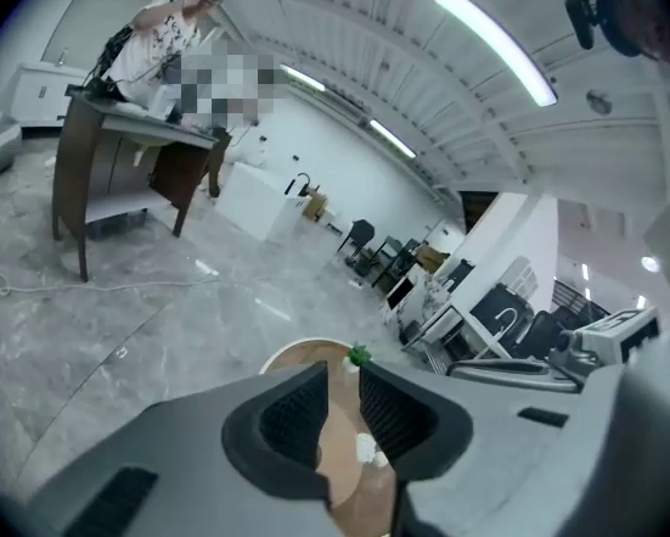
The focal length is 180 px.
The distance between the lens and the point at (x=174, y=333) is 0.65 metres.
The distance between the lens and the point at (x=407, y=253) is 2.85 metres.
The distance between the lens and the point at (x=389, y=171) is 4.38 metres.
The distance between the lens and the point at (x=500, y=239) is 1.69 metres.
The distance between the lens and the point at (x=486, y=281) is 1.72 metres.
